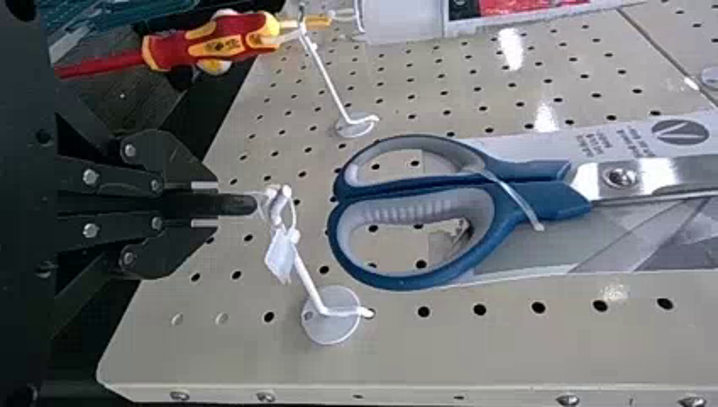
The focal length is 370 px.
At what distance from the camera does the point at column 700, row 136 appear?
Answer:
about 13.5 centimetres
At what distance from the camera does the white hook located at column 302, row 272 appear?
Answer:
about 16.6 centimetres
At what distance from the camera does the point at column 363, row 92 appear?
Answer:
about 35.0 centimetres
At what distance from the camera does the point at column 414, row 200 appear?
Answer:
about 13.0 centimetres
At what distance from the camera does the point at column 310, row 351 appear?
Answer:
about 19.2 centimetres
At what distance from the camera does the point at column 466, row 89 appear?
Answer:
about 32.3 centimetres
